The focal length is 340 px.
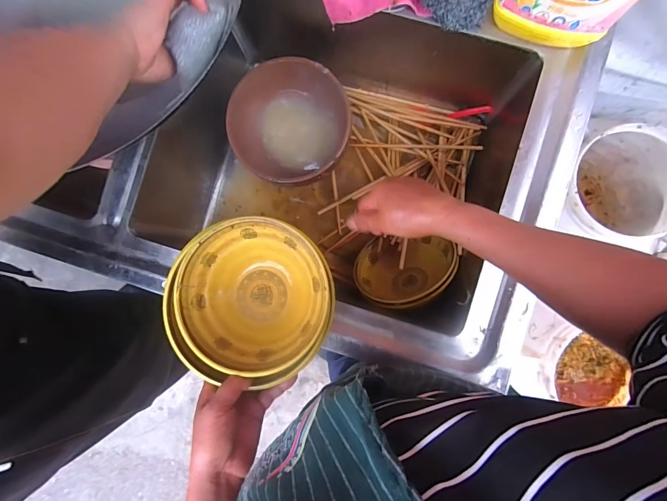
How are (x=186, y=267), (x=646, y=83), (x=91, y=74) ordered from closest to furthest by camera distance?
(x=91, y=74), (x=186, y=267), (x=646, y=83)

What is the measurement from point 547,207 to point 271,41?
0.60m

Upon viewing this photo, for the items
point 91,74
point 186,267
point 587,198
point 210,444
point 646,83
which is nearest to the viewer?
point 91,74

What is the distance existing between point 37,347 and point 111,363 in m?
0.11

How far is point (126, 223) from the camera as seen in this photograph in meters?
0.49

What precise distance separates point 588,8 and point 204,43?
0.42 metres

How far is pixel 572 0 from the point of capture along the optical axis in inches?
14.95

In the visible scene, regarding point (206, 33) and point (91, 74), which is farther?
point (206, 33)

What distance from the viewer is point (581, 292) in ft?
0.90

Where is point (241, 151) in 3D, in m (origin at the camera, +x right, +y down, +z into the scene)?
(-0.167, -0.180, 0.618)

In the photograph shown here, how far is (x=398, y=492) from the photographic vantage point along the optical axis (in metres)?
0.15

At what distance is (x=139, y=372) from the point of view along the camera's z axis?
581mm

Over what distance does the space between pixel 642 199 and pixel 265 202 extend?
952mm

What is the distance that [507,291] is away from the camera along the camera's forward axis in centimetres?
45.5

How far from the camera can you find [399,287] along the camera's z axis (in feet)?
2.12

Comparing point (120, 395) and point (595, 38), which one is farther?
point (120, 395)

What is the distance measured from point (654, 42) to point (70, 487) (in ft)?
6.73

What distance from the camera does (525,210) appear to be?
455 millimetres

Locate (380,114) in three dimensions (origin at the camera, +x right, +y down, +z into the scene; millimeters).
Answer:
(95, -276, 696)

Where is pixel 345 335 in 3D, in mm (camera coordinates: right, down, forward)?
(16, 116, 464)

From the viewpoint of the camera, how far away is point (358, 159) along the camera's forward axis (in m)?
0.71

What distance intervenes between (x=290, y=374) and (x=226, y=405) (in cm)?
7.3

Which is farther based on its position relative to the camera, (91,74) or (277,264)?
(277,264)
